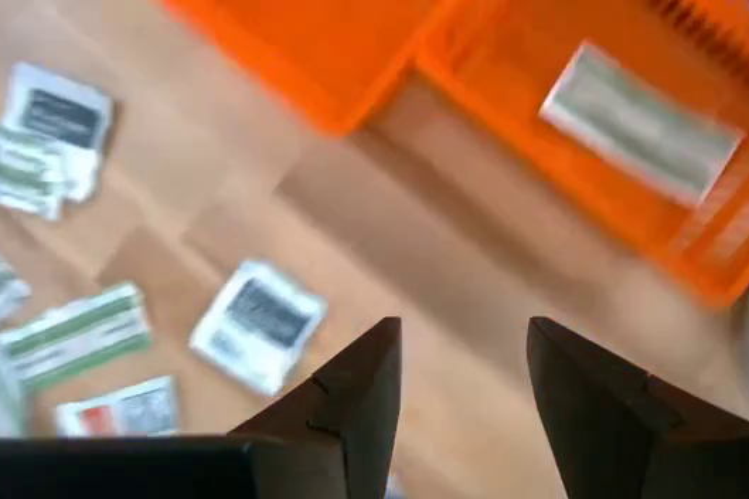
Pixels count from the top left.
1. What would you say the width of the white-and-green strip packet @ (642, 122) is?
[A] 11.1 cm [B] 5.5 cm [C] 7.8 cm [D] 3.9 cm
D
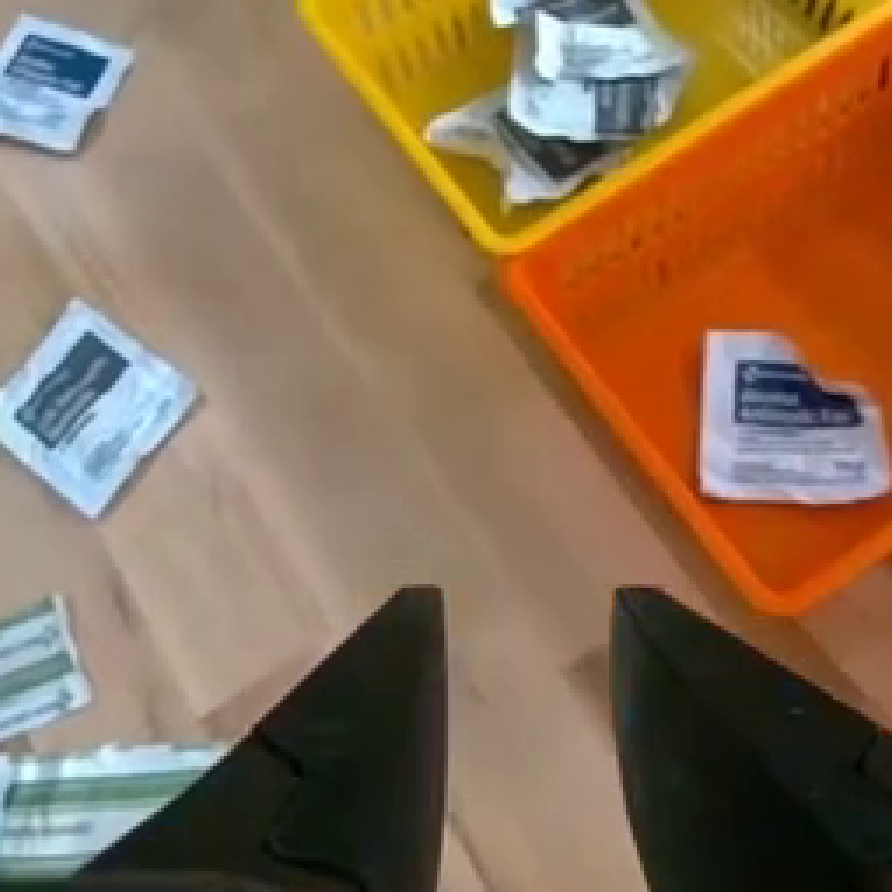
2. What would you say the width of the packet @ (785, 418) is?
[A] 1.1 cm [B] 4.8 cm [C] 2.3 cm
B
